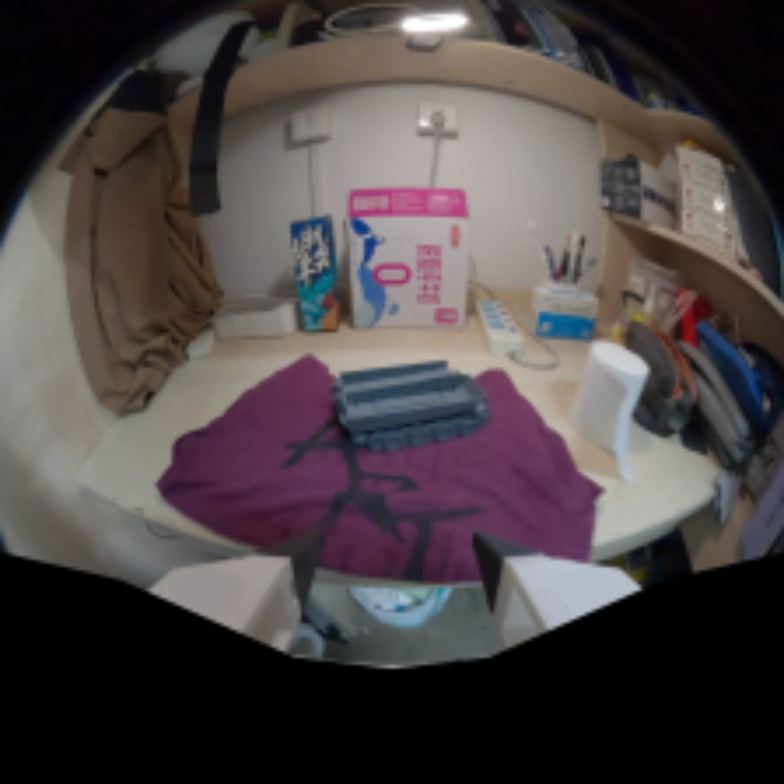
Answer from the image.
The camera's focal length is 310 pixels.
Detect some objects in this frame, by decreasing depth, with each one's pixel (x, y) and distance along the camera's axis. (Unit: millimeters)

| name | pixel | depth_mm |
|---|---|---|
| white box | [243, 316] | 590 |
| pen holder | [561, 309] | 534 |
| white box | [407, 246] | 507 |
| white power strip | [502, 337] | 495 |
| gray plastic basket | [397, 407] | 317 |
| purple t-shirt | [278, 467] | 294 |
| white paper towel roll | [614, 379] | 273 |

